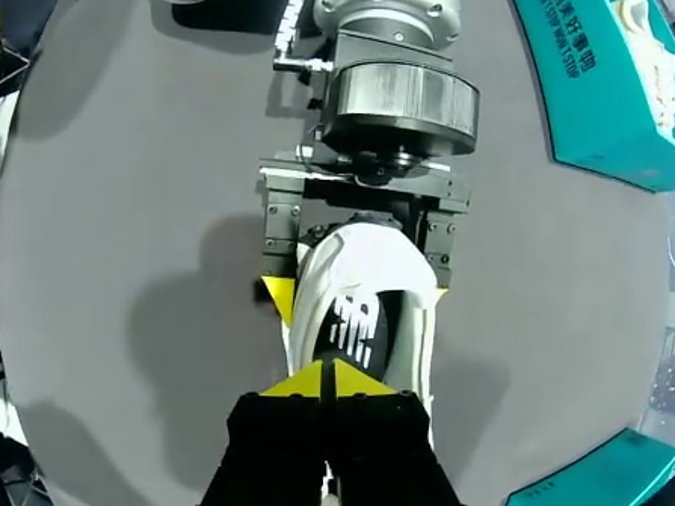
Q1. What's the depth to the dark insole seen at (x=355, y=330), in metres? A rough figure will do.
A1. 0.21

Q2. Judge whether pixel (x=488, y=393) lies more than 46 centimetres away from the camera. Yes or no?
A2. no

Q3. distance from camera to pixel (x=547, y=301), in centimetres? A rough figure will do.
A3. 28

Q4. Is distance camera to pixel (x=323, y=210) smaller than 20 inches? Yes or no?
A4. yes

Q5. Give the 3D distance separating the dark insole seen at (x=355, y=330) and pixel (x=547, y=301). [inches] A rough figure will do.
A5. 9

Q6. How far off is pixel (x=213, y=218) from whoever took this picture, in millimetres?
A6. 236

